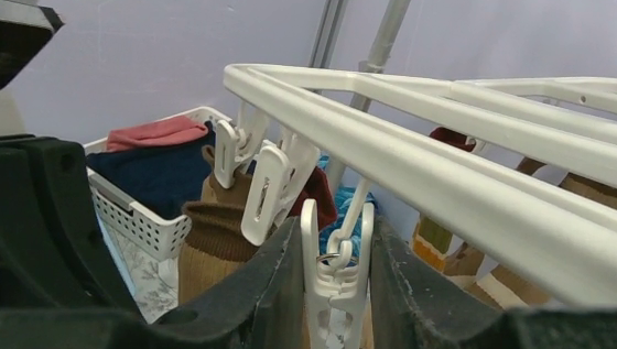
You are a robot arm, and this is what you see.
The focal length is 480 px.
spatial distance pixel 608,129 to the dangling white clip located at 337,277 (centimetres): 18.7
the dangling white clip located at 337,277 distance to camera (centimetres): 14.1
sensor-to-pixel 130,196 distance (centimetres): 65.6
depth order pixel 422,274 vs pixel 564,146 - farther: pixel 564,146
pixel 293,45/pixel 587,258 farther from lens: pixel 293,45
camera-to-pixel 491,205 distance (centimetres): 9.4
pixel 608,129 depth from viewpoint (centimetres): 24.0
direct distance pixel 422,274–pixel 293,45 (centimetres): 86.0
